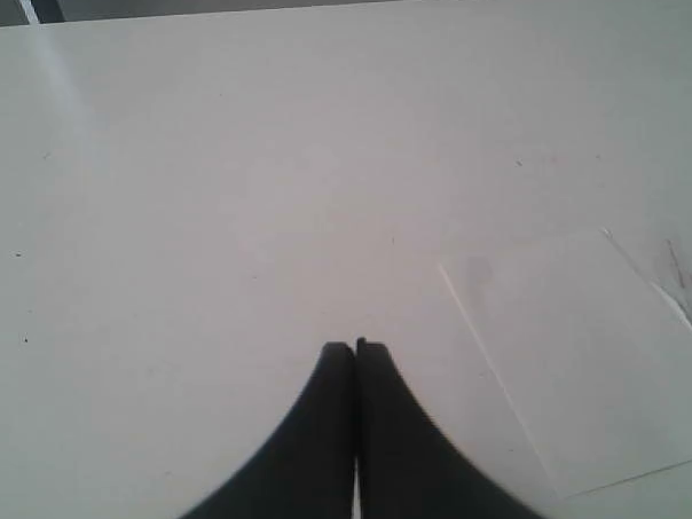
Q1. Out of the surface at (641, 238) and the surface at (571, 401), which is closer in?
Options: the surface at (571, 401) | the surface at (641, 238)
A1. the surface at (571, 401)

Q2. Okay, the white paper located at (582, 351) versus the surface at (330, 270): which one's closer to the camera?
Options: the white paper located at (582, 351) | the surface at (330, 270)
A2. the white paper located at (582, 351)

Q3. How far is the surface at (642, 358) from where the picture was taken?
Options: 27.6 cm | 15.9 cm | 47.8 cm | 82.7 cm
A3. 27.6 cm

